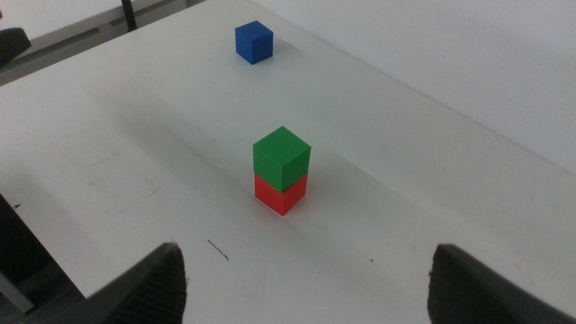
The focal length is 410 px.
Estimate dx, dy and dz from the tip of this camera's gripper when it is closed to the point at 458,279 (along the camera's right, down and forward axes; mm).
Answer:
(35, -2, -18)

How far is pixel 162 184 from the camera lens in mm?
568

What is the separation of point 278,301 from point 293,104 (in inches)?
13.06

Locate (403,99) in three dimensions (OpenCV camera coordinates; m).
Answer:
(0.201, -0.107, 0.711)

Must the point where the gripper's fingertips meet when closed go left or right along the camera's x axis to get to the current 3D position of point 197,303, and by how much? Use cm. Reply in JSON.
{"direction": "left", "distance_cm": 11.0}

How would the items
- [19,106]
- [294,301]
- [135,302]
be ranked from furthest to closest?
[19,106], [294,301], [135,302]

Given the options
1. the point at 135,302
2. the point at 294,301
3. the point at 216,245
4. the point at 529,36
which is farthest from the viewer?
the point at 529,36

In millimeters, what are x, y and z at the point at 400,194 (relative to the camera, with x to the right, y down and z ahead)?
(159, 48, 579)

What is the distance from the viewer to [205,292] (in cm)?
47.4

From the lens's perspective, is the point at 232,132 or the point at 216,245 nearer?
the point at 216,245

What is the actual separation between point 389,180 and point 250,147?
0.212m

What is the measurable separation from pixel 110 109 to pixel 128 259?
27.6cm

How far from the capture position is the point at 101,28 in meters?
0.843

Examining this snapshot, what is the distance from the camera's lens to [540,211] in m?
0.577

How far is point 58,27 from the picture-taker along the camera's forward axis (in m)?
0.776

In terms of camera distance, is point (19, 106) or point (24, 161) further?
point (19, 106)

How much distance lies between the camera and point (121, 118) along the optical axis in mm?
646

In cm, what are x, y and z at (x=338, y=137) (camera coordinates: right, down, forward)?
(8.0, -3.8, 64.0)

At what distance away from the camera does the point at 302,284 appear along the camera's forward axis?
0.485 meters

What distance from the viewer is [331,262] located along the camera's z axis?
506 mm

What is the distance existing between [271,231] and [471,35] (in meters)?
0.425

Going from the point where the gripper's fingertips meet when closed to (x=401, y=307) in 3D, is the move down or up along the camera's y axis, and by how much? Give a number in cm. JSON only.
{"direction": "down", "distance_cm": 13.8}

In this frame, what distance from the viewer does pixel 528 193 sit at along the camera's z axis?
598 mm

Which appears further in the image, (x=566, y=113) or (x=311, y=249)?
(x=566, y=113)

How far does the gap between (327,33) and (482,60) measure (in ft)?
1.027

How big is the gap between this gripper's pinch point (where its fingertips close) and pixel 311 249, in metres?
0.405

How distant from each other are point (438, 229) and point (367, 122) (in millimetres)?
206
